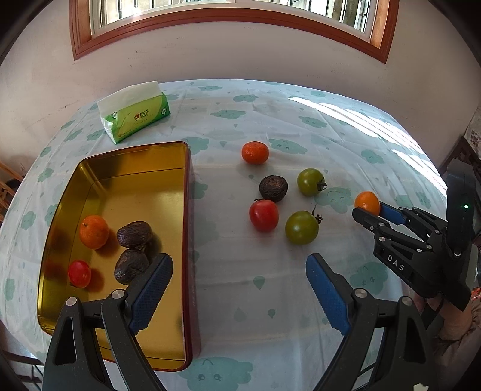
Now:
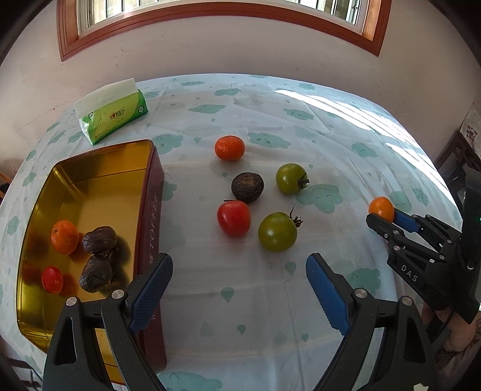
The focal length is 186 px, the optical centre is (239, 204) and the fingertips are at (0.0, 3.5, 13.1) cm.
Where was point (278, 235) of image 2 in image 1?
[303, 230]
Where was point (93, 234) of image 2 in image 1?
[130, 228]
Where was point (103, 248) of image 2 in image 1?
[141, 241]
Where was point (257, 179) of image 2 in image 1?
[283, 182]
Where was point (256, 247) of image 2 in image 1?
[283, 241]
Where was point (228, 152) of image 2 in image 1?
[255, 157]
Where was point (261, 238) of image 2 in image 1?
[288, 233]
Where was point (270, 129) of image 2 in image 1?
[288, 136]
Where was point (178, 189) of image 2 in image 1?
[209, 189]
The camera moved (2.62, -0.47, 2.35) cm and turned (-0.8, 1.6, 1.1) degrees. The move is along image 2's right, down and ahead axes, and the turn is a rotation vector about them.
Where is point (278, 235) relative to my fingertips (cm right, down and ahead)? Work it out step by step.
Match in image 1: (303, 230)
Lens distortion: too large to triangulate
Estimated depth ≈ 15.1 cm
Right of the camera = (x − centre x) × depth ÷ focal length = (278 − 239) × 15.1 ÷ 186 = 3.2 cm
Down from the camera = (y − centre y) × depth ÷ focal length = (235 − 204) × 15.1 ÷ 186 = 2.5 cm
From the fingertips = (right, down, depth) − fingertips = (3.2, 2.5, 15.1) − (0.0, 3.5, 13.1) = (3.2, -1.0, 2.0) cm
If I closed now, would that point be between the fingertips? no
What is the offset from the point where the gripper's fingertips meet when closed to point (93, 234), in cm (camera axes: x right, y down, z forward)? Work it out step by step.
Match in image 1: (130, 228)
Lens distortion: too large to triangulate
Estimated depth ≈ 13.8 cm
Right of the camera ≈ -14.2 cm
Down from the camera ≈ 2.9 cm
From the fingertips = (right, down, depth) − fingertips = (-14.2, 2.9, 13.8) − (0.0, 3.5, 13.1) = (-14.2, -0.6, 0.7) cm
If I closed now, would that point be between the fingertips? no
